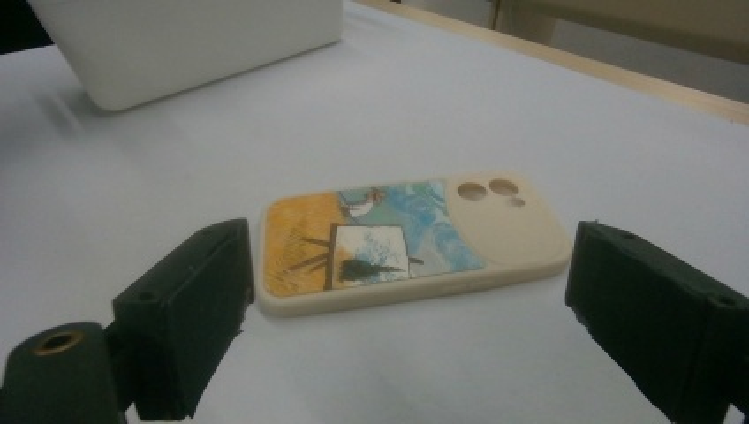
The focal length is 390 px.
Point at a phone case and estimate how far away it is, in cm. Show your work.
Position in the image: (373, 244)
Opposite edges: (263, 260), (555, 220)
Apparent size = √((555 - 263)² + (260 - 220)²) = 295 px
True size ≈ 16.6 cm
Depth = focal length · true size / apparent size = 390 · 16.6 / 295 = 21.9 cm
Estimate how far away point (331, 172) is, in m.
0.275
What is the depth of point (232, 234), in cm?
8.8
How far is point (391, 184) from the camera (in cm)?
24.3
